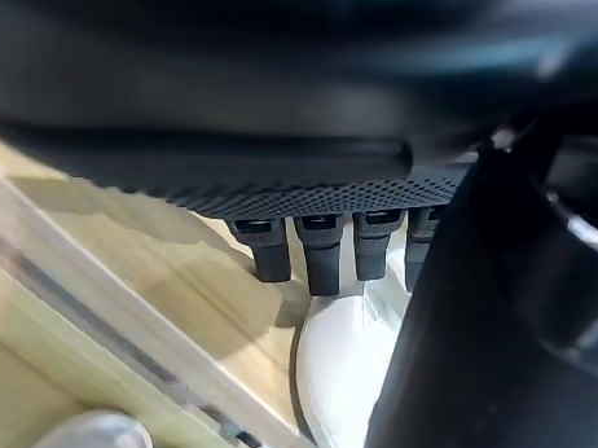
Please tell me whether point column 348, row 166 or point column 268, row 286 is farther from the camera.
Point column 268, row 286.
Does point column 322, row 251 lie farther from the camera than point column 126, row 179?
Yes.
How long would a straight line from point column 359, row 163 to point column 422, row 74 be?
The distance is about 17 millimetres.
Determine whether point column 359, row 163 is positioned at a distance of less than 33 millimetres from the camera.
No.
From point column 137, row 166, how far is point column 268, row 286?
Somewhere around 108 millimetres.
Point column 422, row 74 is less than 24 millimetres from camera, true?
No.
